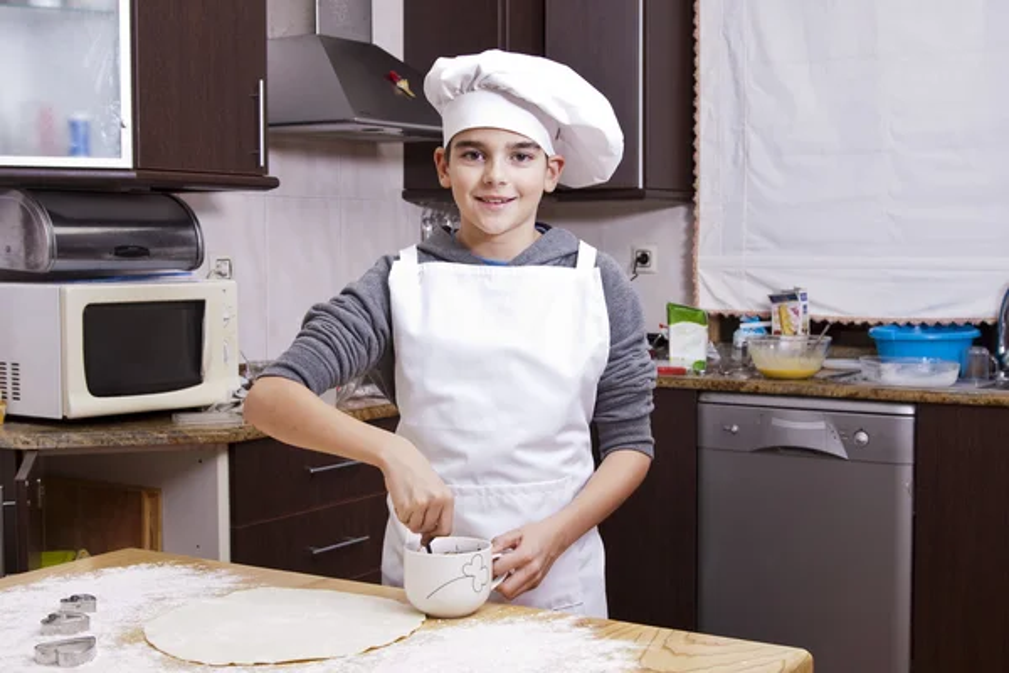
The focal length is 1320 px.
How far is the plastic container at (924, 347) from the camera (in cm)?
344.3
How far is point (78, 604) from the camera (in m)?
1.375
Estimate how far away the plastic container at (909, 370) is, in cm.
318.4
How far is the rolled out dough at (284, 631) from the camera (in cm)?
132.2
